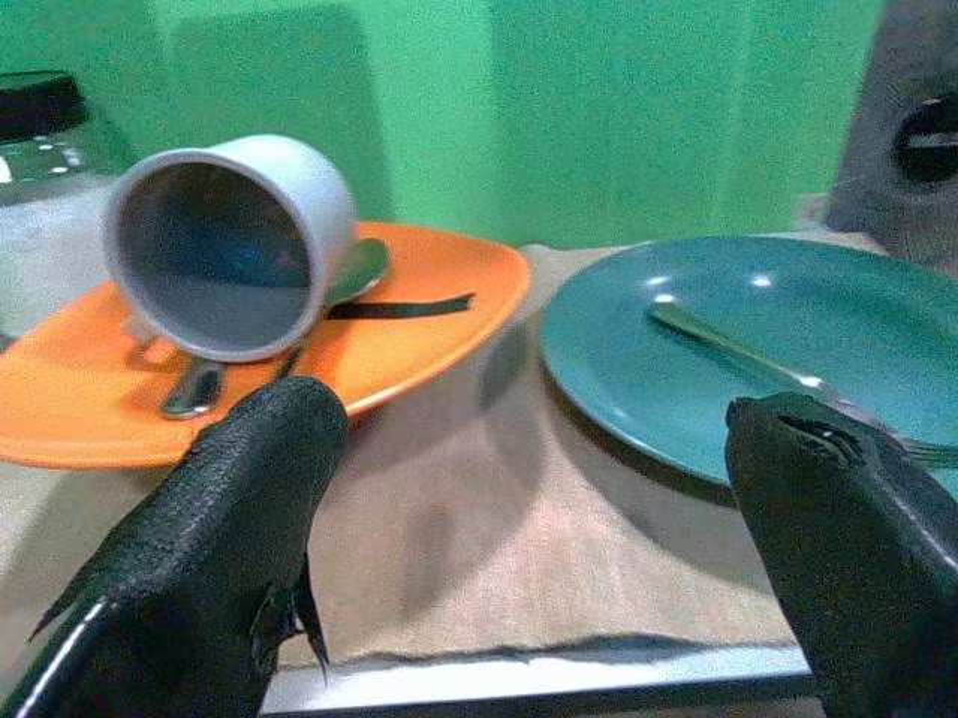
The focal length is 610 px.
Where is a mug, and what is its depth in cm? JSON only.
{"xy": [228, 238], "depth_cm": 25.9}
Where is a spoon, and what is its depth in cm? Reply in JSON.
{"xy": [195, 395], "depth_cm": 22.6}
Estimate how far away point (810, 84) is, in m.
0.40
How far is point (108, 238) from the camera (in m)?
0.22
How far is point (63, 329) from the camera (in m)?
0.26
